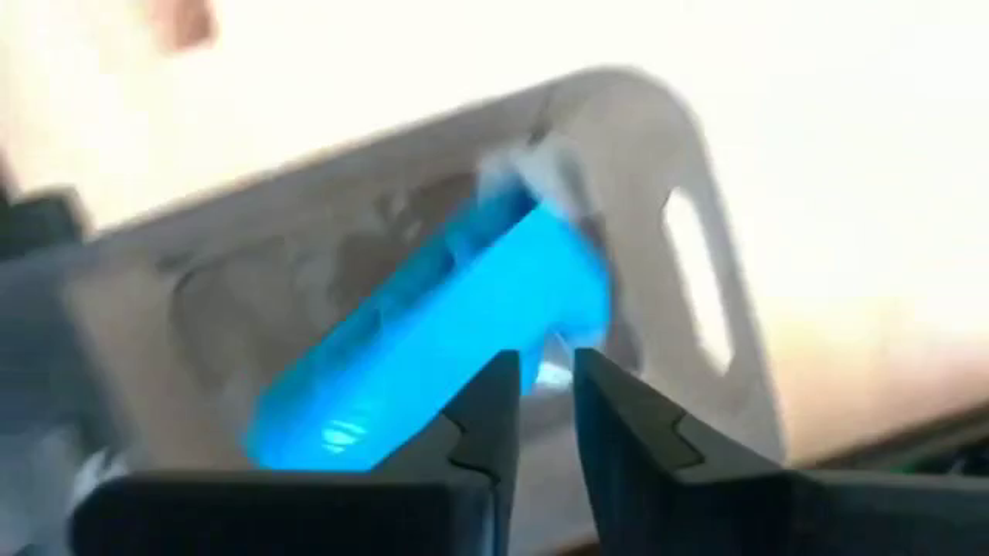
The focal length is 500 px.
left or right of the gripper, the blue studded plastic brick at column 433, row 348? The answer is left.
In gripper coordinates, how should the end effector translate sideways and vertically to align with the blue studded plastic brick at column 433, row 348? Go 32 mm left and 21 mm down.
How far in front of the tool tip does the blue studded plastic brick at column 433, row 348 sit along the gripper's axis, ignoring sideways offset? Approximately 48 mm.
